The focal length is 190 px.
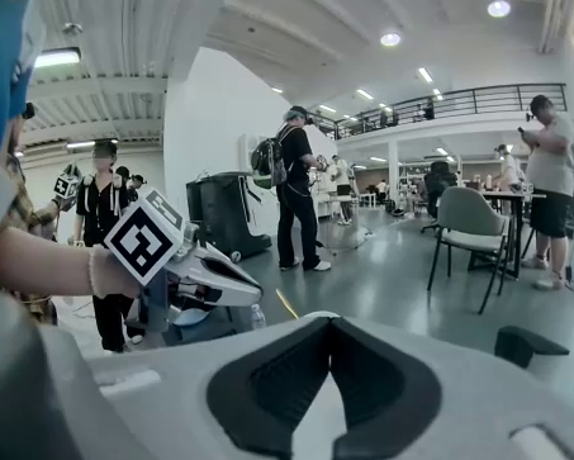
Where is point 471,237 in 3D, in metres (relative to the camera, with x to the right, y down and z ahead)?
(1.234, 0.065, 0.917)

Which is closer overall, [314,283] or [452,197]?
[452,197]

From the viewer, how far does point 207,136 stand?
2.957 m

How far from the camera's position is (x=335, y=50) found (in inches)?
177.93

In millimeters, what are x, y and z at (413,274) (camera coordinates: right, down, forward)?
(1128, 422, 1467)

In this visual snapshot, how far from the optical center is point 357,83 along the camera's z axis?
542.0 cm

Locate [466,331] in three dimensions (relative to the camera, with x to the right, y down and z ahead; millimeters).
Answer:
(964, 599, 701)

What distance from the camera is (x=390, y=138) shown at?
15.762ft

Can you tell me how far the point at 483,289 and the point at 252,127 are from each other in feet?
13.646

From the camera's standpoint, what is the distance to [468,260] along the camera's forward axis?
1.444m

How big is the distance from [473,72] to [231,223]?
680.3 cm

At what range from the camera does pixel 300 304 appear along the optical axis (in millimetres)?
1365

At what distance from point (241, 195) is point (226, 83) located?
240.4 cm

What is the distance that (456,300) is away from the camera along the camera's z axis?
95.8 cm

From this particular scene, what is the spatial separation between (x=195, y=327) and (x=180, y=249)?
100.9cm

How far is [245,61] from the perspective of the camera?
202.59 inches

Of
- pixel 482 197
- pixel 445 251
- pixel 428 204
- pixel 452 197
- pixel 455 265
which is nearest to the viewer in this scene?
pixel 482 197

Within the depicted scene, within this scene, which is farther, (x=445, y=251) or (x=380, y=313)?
(x=445, y=251)

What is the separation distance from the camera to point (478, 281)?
1.057 m

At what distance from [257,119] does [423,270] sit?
379.1 centimetres

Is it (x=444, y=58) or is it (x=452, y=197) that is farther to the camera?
(x=444, y=58)

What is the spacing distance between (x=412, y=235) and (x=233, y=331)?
2.895 m

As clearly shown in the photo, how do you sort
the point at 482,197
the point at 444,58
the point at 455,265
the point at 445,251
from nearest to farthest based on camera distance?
the point at 482,197
the point at 455,265
the point at 445,251
the point at 444,58
